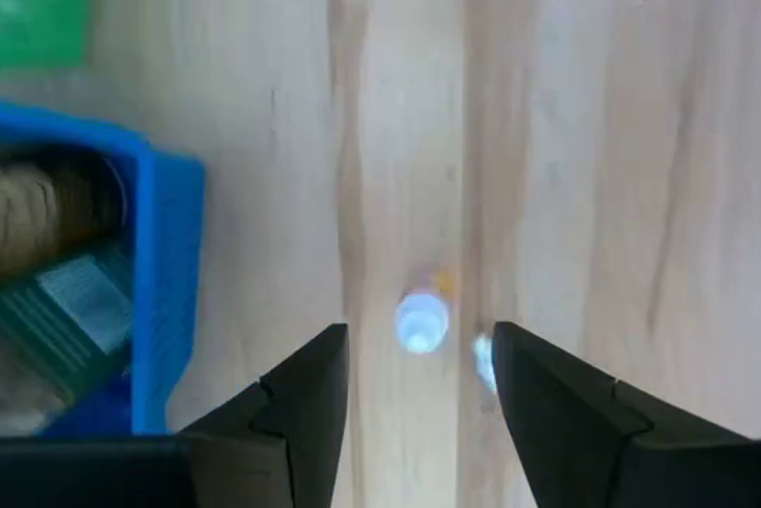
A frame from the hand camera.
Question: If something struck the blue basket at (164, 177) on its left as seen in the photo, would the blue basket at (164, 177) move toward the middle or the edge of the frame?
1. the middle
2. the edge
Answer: 1

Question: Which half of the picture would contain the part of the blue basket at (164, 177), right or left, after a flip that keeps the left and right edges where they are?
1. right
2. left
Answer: 2

